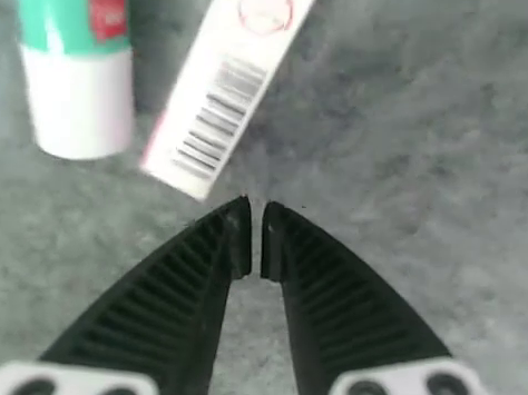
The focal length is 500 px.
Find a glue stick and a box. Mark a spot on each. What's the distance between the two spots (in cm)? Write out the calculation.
Glue stick: pixel (71, 13), depth ≈ 9.4 cm
Box: pixel (241, 47), depth ≈ 10.0 cm
Difference in the image plane ≈ 3.2 cm
Depth difference = 10.0 - 9.4 = 0.6 cm
Total distance = sqrt(difference in the image plane^2 + depth difference^2) = sqrt(3.2^2 + 0.6^2) = 3.3 cm
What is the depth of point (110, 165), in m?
0.126
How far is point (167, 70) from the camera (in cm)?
11.5
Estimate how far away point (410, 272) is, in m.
0.139
